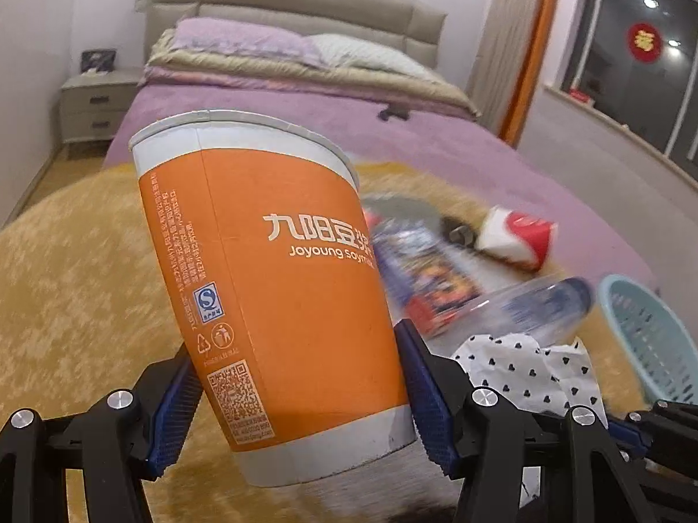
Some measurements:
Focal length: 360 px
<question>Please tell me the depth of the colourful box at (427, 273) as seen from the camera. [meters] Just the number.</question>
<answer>0.245</answer>
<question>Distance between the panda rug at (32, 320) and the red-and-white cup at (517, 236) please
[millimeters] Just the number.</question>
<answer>383</answer>
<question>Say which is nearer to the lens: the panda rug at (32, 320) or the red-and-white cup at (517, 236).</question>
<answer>panda rug</answer>
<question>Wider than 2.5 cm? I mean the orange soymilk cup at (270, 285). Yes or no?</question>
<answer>yes</answer>
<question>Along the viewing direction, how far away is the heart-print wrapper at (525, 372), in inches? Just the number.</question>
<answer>4.8</answer>
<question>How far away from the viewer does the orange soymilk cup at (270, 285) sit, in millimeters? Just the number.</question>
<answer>90</answer>
